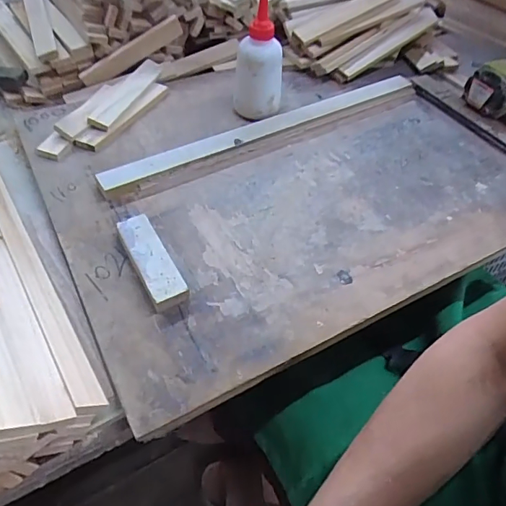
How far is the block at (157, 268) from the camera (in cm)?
43.5
